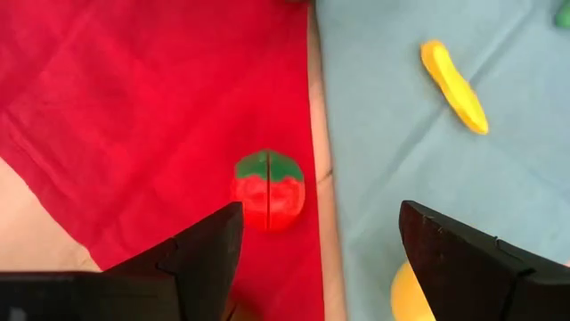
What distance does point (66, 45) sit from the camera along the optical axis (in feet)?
0.66

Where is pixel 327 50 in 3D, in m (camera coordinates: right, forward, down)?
(0.026, 0.192, -0.076)

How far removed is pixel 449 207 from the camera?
180 mm

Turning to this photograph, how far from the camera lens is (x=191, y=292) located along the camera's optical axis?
3.00 inches

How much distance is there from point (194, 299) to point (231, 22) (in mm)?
180

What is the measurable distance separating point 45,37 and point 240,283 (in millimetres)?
218

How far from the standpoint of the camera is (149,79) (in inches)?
7.74

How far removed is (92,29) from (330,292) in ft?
0.79

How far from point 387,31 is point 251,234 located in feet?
0.53

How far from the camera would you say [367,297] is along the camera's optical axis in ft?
0.58

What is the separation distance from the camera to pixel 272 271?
17.8cm

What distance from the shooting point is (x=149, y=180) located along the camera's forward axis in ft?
0.62

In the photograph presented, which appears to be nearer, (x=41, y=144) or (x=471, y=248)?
(x=471, y=248)

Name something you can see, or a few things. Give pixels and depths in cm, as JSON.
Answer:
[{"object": "strawberry", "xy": [268, 189], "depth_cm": 15.1}]

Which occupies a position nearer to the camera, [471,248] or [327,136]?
[471,248]

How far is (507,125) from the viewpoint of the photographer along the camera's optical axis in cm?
18.3

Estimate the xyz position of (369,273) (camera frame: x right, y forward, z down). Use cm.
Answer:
(5.1, 17.9, 6.8)
